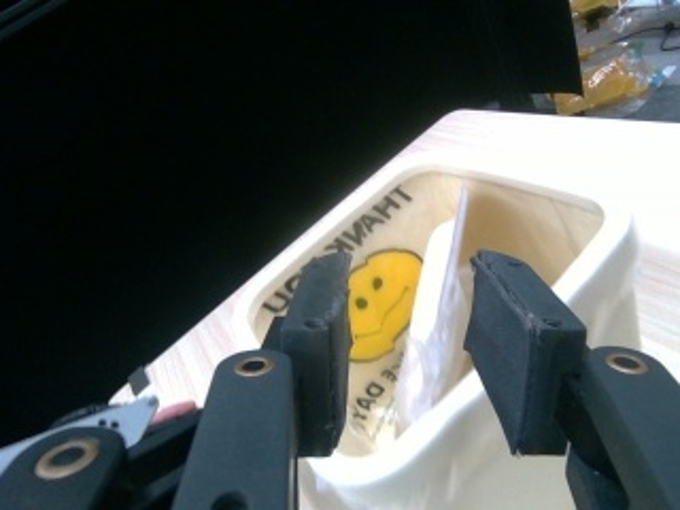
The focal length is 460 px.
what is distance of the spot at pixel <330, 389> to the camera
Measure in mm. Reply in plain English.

The distance between the lens and the spot at pixel <330, 389> is 78mm.

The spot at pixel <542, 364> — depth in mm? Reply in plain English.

From the viewpoint of this photo, the spot at pixel <542, 364> is 72mm away.

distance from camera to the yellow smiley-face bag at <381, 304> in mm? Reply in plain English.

Seen from the camera, the yellow smiley-face bag at <381, 304> lies at a depth of 310mm.

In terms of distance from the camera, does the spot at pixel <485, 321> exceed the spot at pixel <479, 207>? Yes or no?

No.

